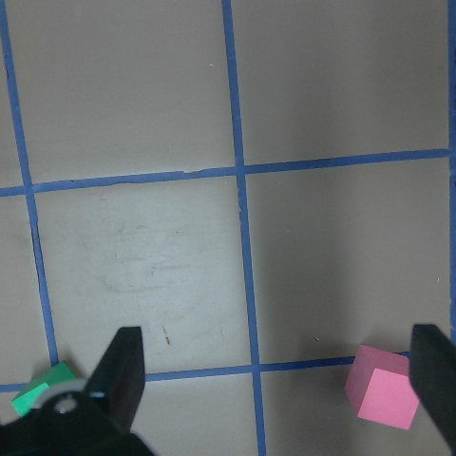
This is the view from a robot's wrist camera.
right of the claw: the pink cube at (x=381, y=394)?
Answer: yes
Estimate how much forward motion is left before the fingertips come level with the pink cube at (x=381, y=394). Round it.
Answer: The pink cube at (x=381, y=394): 0.29 meters.
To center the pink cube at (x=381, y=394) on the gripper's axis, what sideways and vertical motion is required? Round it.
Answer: Move 0.13 meters to the right and 0.21 meters down.
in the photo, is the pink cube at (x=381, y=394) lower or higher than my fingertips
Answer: In the photo, the pink cube at (x=381, y=394) appears lower than the fingertips.
